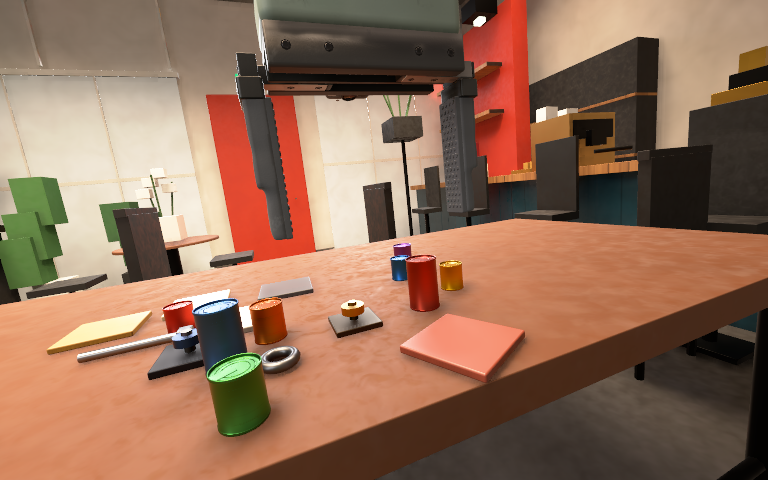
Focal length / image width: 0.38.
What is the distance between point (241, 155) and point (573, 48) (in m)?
4.82

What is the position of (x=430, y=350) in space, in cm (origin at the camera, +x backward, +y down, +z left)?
(-41.2, 14.7, -6.2)

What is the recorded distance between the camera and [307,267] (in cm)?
103.9

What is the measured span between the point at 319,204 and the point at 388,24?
533.7cm

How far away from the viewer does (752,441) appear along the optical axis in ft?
2.71

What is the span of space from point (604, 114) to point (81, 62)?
626.0 centimetres

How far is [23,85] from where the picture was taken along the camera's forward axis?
384.4cm

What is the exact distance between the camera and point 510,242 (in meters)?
1.08

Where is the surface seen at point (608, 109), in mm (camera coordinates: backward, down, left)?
(-3413, -1434, -2467)

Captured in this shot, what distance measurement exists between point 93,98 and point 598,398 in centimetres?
605.4

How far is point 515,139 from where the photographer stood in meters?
4.16

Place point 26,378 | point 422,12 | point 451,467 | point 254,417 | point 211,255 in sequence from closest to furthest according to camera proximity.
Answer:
point 422,12
point 254,417
point 26,378
point 451,467
point 211,255

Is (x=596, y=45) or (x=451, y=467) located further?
(x=596, y=45)

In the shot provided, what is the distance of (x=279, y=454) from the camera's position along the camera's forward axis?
285 millimetres

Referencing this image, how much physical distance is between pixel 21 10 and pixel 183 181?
259.9cm

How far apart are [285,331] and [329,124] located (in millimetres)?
5151

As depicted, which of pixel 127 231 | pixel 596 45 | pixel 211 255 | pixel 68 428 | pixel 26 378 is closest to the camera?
pixel 68 428

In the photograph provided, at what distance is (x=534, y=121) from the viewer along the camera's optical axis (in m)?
4.34

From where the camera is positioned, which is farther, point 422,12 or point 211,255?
point 211,255

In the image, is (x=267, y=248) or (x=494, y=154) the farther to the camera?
(x=267, y=248)

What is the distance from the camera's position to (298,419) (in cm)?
32.7

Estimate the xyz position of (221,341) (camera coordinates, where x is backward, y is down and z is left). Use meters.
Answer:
(-0.414, 0.135, 0.217)

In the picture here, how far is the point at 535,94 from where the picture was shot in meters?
4.25
